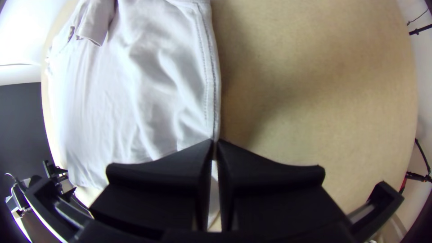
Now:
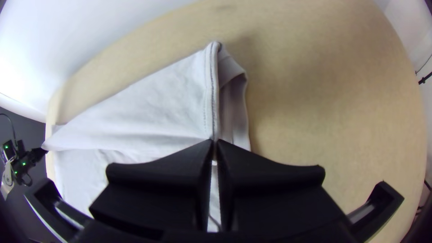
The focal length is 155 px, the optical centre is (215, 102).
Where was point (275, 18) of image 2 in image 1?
out of view
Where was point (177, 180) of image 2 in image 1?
on the gripper
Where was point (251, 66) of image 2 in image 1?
out of view
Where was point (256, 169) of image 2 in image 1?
on the gripper
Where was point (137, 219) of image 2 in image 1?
on the gripper
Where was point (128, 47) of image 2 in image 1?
out of view
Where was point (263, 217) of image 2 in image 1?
on the gripper
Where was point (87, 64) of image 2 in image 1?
out of view
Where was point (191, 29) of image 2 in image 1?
out of view
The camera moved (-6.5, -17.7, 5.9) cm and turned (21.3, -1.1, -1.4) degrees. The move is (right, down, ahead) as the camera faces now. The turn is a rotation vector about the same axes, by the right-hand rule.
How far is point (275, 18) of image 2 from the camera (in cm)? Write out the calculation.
In image 1: out of view, so can't triangulate
Depth ≈ 16.6 cm
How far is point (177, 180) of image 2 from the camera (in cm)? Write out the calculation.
In image 1: it moves with the camera, so can't triangulate
Depth ≈ 3.6 cm
